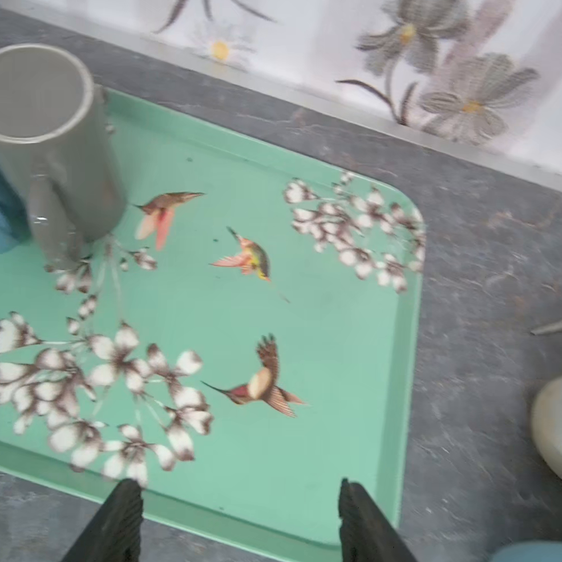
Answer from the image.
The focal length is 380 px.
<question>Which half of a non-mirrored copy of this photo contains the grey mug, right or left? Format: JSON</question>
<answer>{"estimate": "left"}</answer>
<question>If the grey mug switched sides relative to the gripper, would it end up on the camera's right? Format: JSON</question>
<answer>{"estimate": "yes"}</answer>
